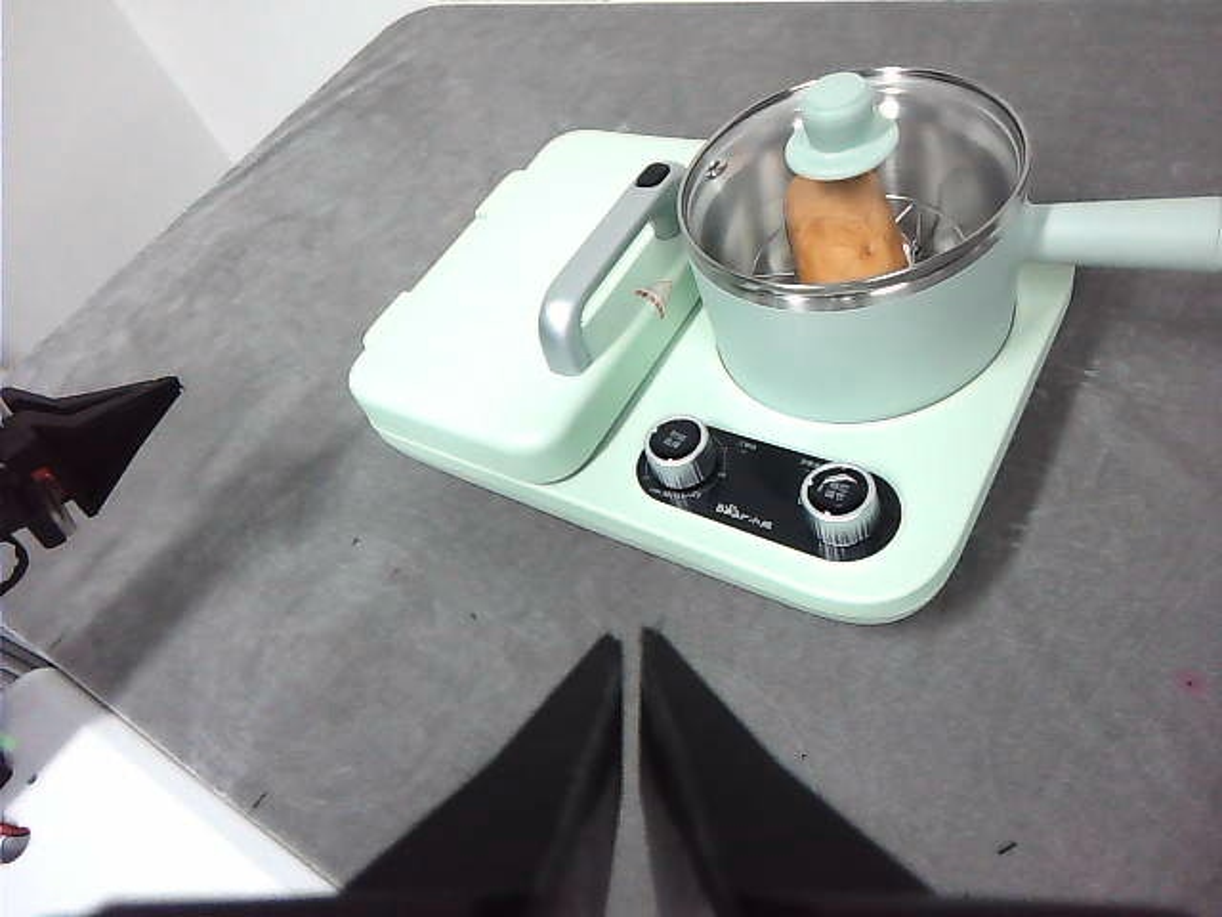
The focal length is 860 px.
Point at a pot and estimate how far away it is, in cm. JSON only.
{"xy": [871, 325], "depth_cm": 36.9}
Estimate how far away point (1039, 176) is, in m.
0.57
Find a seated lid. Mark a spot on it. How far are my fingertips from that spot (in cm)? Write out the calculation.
Where the fingertips would meet: pixel (633, 662), depth ~ 12.3 cm
Seated lid: pixel (852, 165), depth ~ 37.4 cm
Forward = object depth - fingertip depth = 37.4 - 12.3 = 25.1 cm
Right of the fingertips ~ 9.7 cm
Down from the fingertips ~ -15.6 cm
Straight-line distance = sqrt(forward**2 + right**2 + down**2) = sqrt(25.1**2 + 9.7**2 + (-15.6)**2) = 31.1 cm
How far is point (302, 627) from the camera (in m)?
0.52
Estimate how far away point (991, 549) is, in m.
0.42
